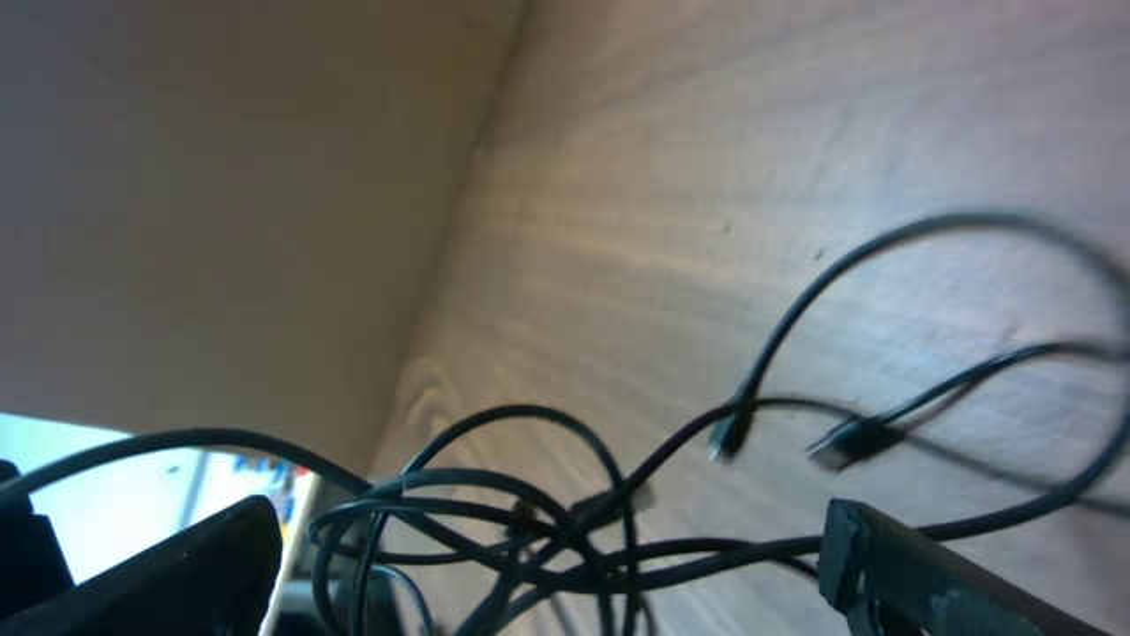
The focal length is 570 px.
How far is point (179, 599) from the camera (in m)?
0.07
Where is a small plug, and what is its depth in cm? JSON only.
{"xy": [860, 439], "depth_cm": 22.3}
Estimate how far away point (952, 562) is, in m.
0.07
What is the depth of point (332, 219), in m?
0.76
